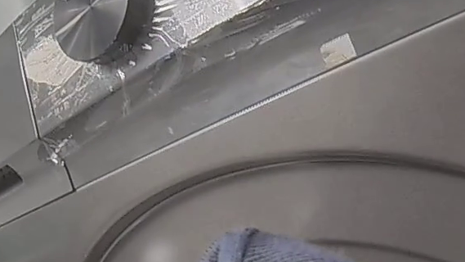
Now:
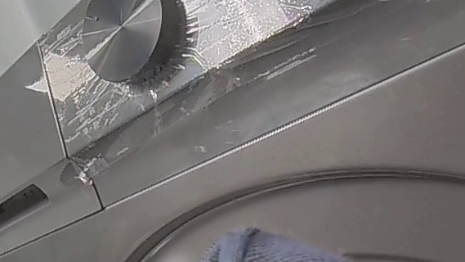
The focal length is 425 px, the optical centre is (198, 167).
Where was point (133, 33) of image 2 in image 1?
[102, 12]
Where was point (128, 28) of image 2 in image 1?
[97, 7]
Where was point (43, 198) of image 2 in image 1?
[17, 179]
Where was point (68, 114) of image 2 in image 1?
[40, 94]
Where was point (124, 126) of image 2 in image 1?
[93, 106]
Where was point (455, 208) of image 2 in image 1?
[423, 194]
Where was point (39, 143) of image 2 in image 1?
[13, 123]
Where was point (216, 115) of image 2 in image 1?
[182, 96]
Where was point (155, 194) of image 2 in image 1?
[124, 175]
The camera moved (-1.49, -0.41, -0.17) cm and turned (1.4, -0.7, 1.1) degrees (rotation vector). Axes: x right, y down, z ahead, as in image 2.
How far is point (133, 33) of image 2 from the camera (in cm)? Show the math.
In image 1: (102, 12)
Lens distortion: too large to triangulate
Depth ≈ 21.0 cm
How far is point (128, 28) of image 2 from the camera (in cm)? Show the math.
In image 1: (97, 7)
Lens distortion: too large to triangulate
Depth ≈ 21.2 cm
